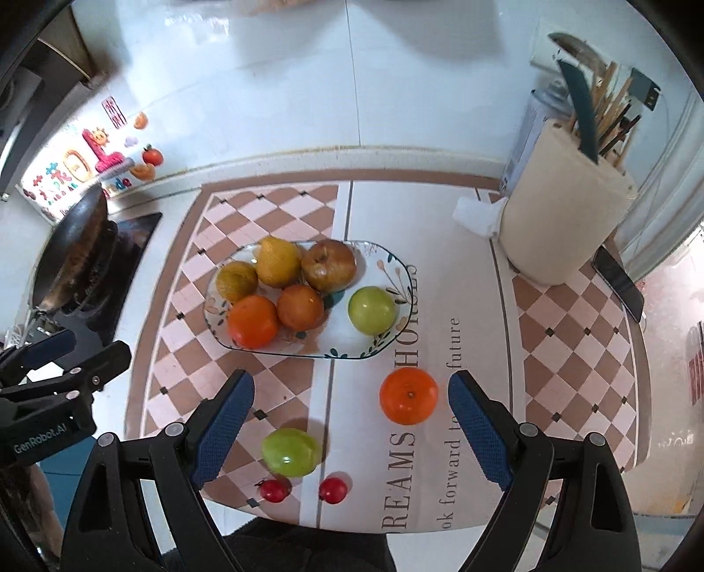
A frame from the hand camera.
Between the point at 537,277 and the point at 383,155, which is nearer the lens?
The point at 537,277
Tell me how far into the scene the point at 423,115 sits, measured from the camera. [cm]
35.3 cm
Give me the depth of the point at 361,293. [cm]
28.6 cm
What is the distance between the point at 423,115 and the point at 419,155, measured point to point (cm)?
7.9 cm
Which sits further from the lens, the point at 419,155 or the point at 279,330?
The point at 419,155
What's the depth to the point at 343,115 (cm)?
36.9 cm
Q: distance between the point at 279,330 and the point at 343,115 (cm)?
34.9 cm
